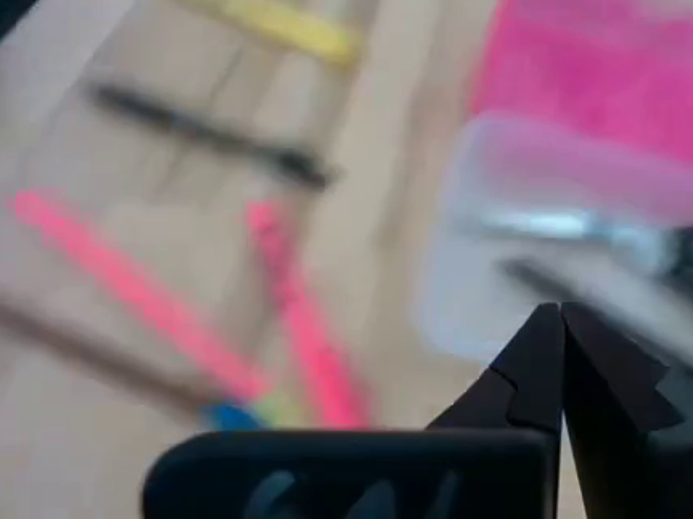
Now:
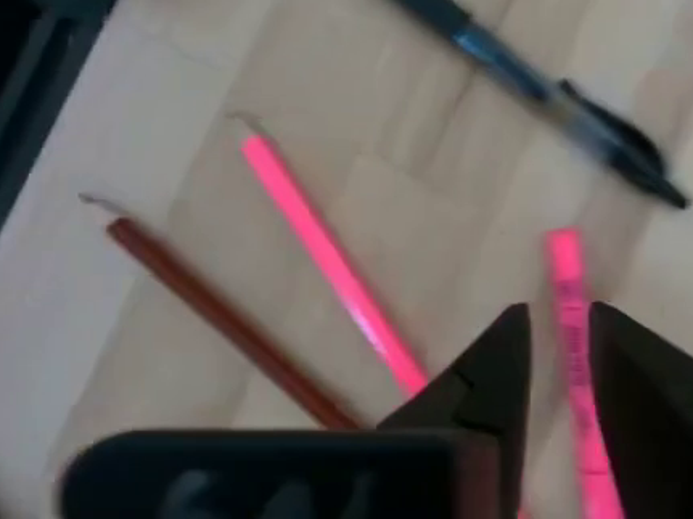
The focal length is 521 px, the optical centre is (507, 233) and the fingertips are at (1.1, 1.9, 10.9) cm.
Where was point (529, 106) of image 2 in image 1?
[228, 150]
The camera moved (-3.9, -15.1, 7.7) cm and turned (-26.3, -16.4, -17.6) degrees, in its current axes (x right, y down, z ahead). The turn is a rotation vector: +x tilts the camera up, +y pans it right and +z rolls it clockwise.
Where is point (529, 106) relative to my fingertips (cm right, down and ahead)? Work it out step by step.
Match in image 1: (228, 150)
Lens distortion: small
Corrected for the turn = (228, 150) rotated by (26.3, 16.4, 17.6) degrees = (438, -183)
Disparity in y = -183 − 106 = -289 px
Pixels from centre = -183 − 233 = -416 px
Depth = (focal length × move down − pixels from centre × move ahead) / disparity = (521 × (-15.1) − (-416) × 7.7) / (-289) = (-7867.1 − (-3203.2)) / (-289) = -4663.9 / (-289) = 16.1 cm
Right of the camera = (x − centre x) × depth / focal length = (529 − 507) × 16.1 / 521 = 0.7 cm
Down from the camera = (y − centre y) × depth / focal length = (106 − 233) × 16.1 / 521 = -3.9 cm
Offset = (right, down, depth) − fingertips = (0.7, -3.9, 16.1) − (1.1, 1.9, 10.9) = (-0.4, -5.8, 5.2) cm
Would the fingertips close on that exact spot? no
